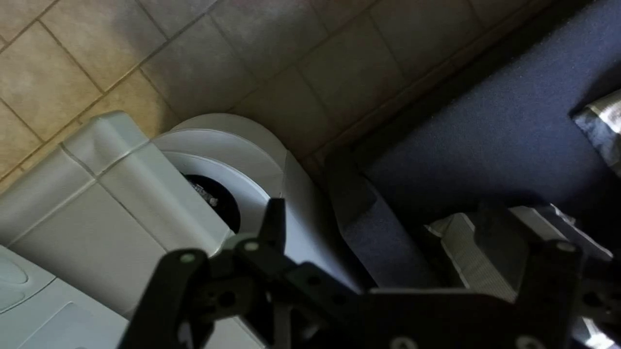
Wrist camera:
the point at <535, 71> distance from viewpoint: 33.6 inches
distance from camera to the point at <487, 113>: 34.6 inches
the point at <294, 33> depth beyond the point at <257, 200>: 17.3 inches
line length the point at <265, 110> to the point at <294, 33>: 10.8 inches
